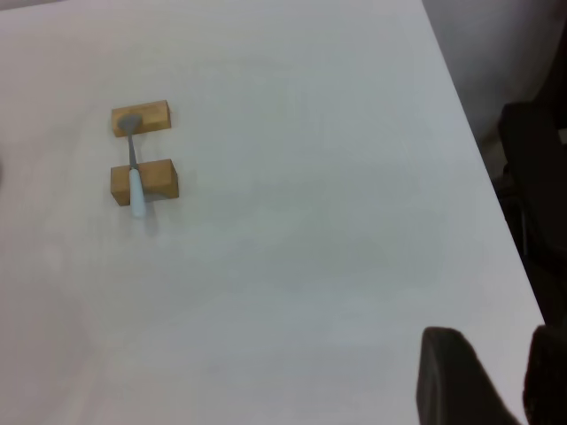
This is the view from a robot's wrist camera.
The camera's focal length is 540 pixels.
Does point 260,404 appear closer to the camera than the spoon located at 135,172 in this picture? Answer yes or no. Yes.
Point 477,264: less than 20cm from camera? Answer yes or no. No.
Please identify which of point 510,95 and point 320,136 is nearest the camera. point 320,136
